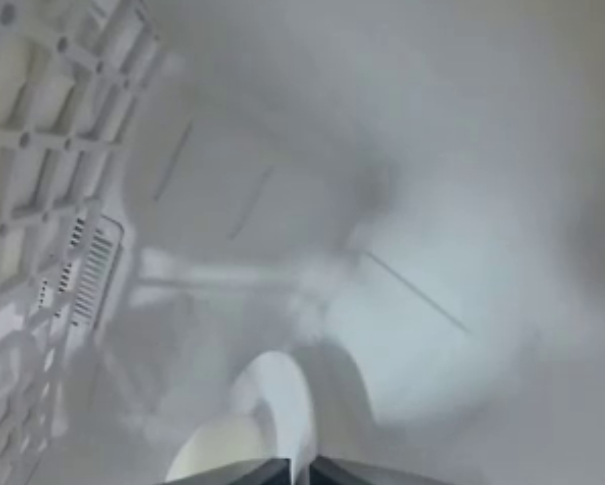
Query: Report the depth value at the point at 141,265. Measure in cm.
Result: 20.9 centimeters
Query: What is the true 3D distance from the point at 135,243 to the point at 328,145, in cm?
Result: 14.6 centimeters
Query: distance from camera to the point at 216,349, in cm?
Result: 22.7 centimeters
Query: If you stretched a string from the point at 233,265 straight to the point at 320,194, how long would it be, in cm?
Result: 7.8 centimeters
